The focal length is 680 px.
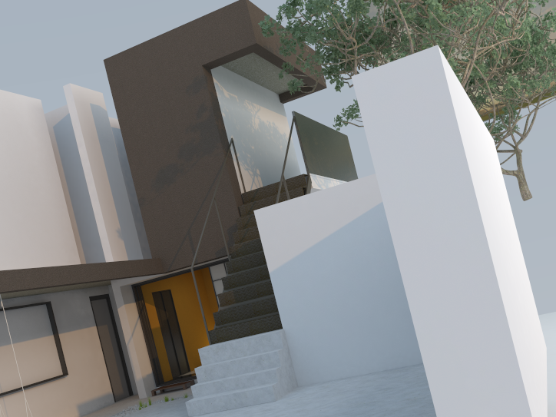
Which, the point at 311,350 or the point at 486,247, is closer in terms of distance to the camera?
the point at 486,247

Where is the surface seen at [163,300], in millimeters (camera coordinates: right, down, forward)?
(-2244, 1809, 13220)

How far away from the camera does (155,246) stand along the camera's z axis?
37.4 feet

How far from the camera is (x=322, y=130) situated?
1240 centimetres

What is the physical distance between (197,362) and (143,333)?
1883mm

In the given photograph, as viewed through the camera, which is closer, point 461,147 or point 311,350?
point 461,147

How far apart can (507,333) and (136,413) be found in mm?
7097

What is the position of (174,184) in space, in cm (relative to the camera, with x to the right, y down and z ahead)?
(-171, -38, 1130)

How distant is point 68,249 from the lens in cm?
1233

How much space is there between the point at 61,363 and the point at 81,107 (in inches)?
182

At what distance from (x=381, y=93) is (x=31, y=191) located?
945cm

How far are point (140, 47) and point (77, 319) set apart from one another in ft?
15.8

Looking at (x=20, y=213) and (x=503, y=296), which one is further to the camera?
(x=20, y=213)

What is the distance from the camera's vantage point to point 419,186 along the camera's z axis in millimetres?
3705

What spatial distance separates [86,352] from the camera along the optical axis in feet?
39.1

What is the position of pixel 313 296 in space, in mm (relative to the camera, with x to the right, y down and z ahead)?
(432, 1065, 8130)

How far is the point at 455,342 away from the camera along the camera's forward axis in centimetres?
361

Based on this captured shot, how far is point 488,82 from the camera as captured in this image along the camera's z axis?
47.5ft

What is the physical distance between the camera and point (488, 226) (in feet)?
12.6

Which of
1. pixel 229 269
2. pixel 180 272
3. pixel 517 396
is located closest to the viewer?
pixel 517 396

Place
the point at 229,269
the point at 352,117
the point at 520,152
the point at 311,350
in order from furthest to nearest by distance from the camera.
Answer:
the point at 520,152 > the point at 352,117 > the point at 229,269 > the point at 311,350

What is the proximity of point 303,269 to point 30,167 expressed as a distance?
625 centimetres

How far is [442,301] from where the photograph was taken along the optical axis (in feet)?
11.9
